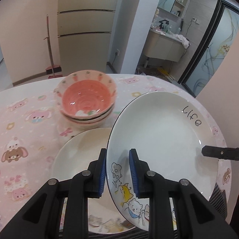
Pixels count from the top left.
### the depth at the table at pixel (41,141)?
About 0.218 metres

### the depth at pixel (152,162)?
About 0.139 metres

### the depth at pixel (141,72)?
About 1.837 metres

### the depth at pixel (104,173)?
About 0.089 metres

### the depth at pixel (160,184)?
About 0.065 metres

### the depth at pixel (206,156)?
About 0.141 metres

